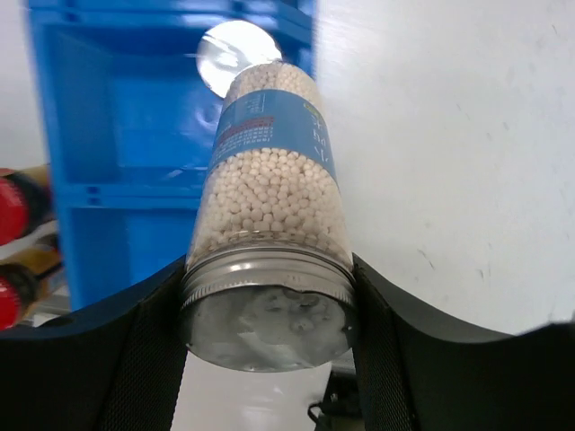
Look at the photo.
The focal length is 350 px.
> Okay, pixel [112, 141] versus the silver-cap bottle at [269, 171]: which one's closer to the camera?
silver-cap bottle at [269, 171]
> What depth does the camera see pixel [169, 65] at in inches? Just the number.
15.3
> Pixel [166, 364] or pixel [355, 134], farther from camera?
pixel [355, 134]
> Which one is closer up, pixel [307, 414] or pixel [428, 143]?
pixel [428, 143]
> How much distance lies between the silver-cap bottle at [269, 171] and the bin at [117, 135], point to point in inches? Just the number.
13.6
> i need the depth for pixel [545, 48]
Use inches. Just the number.
15.4
> how far is pixel [545, 48] from pixel [307, 414] in real life
Use inches. Just the number.
21.6
